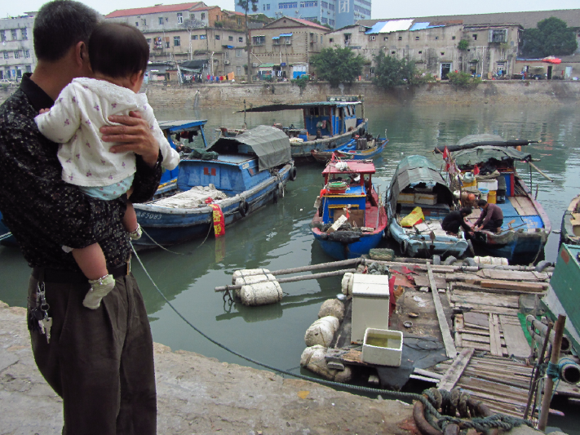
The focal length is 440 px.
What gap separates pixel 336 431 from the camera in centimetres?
266

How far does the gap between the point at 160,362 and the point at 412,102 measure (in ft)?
151

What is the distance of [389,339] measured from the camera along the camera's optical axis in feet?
18.4

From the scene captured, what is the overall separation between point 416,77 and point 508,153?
35.8 m

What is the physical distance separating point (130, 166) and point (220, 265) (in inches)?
355

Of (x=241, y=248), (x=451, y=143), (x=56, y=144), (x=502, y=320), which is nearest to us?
(x=56, y=144)

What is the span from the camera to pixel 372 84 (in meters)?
47.4

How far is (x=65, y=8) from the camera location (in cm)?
147

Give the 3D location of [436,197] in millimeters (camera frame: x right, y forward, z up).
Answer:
(3659, 11128, 509)

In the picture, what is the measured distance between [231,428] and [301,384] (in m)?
0.80

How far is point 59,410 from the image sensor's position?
278cm

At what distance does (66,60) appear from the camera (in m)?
1.53

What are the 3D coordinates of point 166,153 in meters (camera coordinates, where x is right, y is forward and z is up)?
(-0.51, 1.81, 0.26)

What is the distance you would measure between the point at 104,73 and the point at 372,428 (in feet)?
7.99

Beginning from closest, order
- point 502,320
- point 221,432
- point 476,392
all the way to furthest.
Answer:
point 221,432 → point 476,392 → point 502,320

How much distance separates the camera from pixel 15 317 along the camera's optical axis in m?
4.35

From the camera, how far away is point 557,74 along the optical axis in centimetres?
4768

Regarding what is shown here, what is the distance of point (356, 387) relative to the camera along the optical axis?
4523 mm

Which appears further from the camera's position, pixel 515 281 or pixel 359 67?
pixel 359 67

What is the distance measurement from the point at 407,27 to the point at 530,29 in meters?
16.0

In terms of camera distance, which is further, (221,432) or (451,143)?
(451,143)

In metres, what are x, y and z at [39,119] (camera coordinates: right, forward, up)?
(-0.79, 1.38, 0.31)

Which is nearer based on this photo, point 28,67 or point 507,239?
point 507,239
